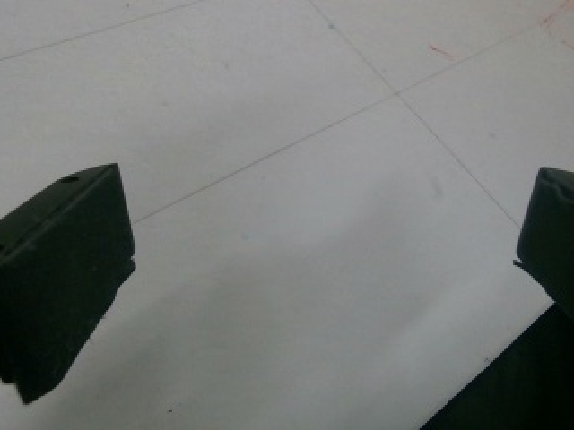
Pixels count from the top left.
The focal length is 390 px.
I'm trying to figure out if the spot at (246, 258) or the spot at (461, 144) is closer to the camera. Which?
spot at (246, 258)

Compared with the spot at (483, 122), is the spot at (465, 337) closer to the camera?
Yes

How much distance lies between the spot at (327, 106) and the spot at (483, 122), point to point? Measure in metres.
0.073

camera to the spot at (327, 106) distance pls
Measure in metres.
0.167

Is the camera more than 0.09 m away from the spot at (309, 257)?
Yes

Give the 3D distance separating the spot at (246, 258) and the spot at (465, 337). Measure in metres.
0.079

